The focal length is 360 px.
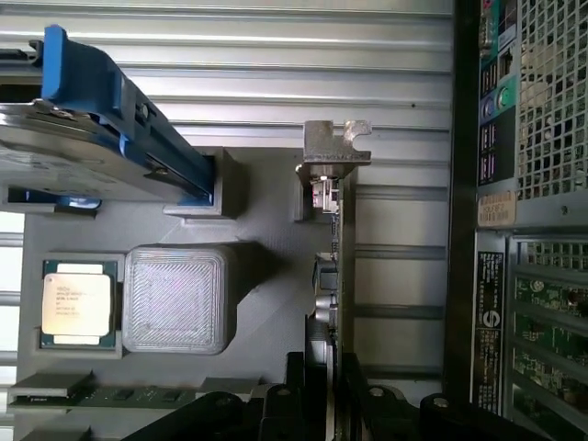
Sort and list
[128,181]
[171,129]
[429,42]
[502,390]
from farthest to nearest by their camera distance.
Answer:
1. [429,42]
2. [502,390]
3. [128,181]
4. [171,129]

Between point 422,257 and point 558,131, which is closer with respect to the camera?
point 558,131

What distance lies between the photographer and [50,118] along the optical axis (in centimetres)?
9.1

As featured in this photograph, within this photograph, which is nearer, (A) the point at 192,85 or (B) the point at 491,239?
(B) the point at 491,239

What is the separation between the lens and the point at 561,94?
0.151 metres

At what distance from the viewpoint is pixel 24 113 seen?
8.8 cm

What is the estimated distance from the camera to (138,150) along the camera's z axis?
113mm

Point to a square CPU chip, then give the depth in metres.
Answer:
(78, 302), 0.220 metres

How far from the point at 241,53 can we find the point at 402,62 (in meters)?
0.111

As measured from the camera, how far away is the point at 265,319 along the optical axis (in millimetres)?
232

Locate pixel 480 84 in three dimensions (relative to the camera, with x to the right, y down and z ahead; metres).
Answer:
(0.115, -0.087, 0.221)

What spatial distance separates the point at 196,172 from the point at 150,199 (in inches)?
2.74

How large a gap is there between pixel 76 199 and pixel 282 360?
0.166 meters

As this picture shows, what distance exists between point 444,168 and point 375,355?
5.20 inches

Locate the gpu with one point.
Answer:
(337, 265)

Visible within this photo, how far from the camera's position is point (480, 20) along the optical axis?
21.9 cm

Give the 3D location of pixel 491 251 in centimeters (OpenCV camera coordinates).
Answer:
(12.1, 1.6, 21.9)

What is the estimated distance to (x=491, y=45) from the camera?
208mm

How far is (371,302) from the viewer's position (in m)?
0.239
